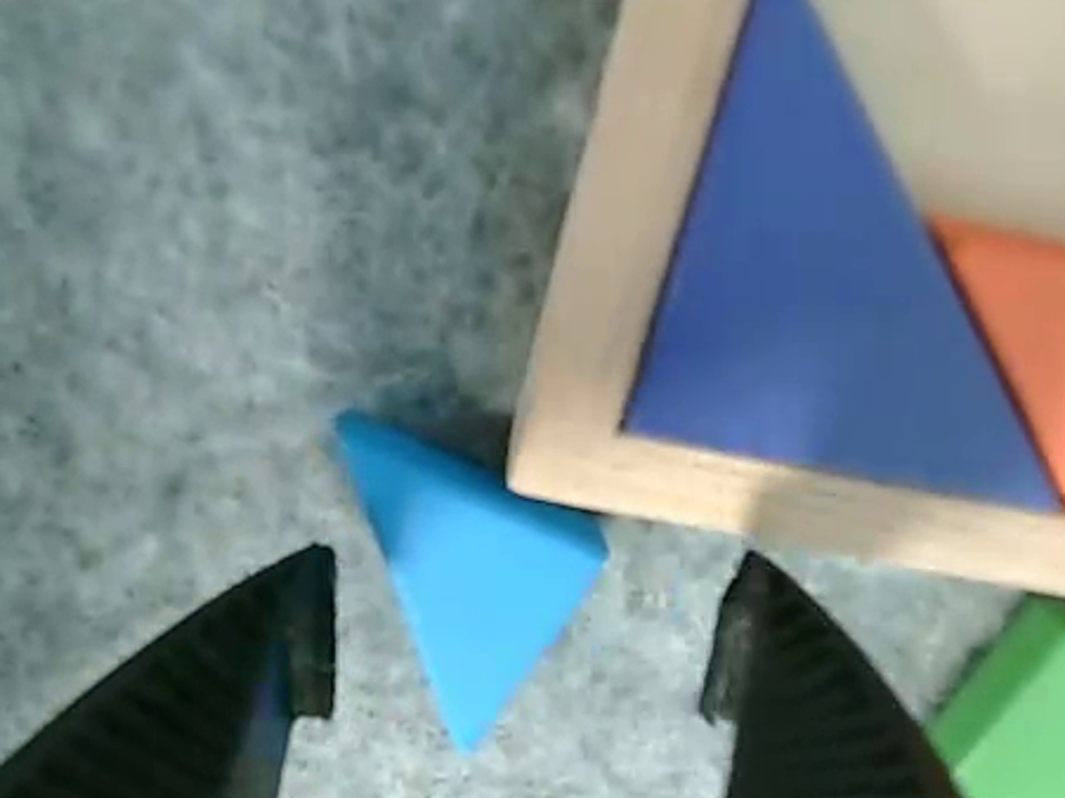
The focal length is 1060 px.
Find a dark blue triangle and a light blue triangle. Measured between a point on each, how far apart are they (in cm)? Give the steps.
Dark blue triangle: at (815, 343), depth ≈ 10.8 cm
Light blue triangle: at (494, 567), depth ≈ 12.2 cm
Gap in the image plane ≈ 4.0 cm
Depth gap = 12.2 - 10.8 = 1.4 cm
Total distance = √(gap in the image plane² + depth gap²) = √(4.0² + 1.4²) = 4.2 cm
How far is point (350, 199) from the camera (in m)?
0.113
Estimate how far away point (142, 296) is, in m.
0.118
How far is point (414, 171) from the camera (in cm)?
11.1
